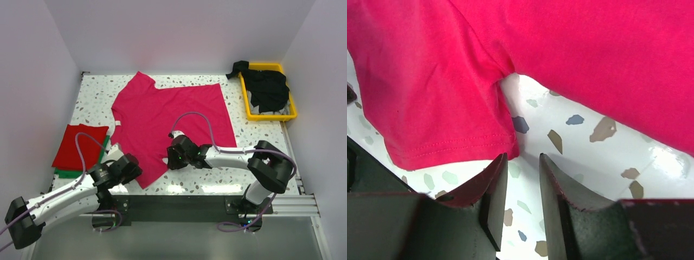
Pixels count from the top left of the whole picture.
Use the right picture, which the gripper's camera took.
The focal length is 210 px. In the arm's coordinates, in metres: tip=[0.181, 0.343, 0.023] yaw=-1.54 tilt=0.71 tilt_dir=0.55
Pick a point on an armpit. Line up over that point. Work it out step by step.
Armpit: pixel (504, 75)
Spot straight below the gripper: (529, 153)
Offset right in the picture: about -0.015 m
Offset up in the picture: about 0.055 m
Picture right, in the arm's axes = (cos(yaw), sin(yaw)) = (cos(-1.54), sin(-1.54)) = (0.031, -1.000)
Picture up, in the arm's axes = (-sin(yaw), cos(yaw)) = (1.000, 0.031)
Move = offset right * picture right + offset up * picture up = -0.015 * (0.031, -1.000) + 0.055 * (1.000, 0.031) = (0.055, 0.017) m
New position = tip + move = (0.181, 0.343) + (0.055, 0.017) = (0.236, 0.360) m
Distance to move = sqrt(0.055^2 + 0.017^2) = 0.058 m
Lined up before moving (within 0.02 m)? 0.058 >= 0.02, so no
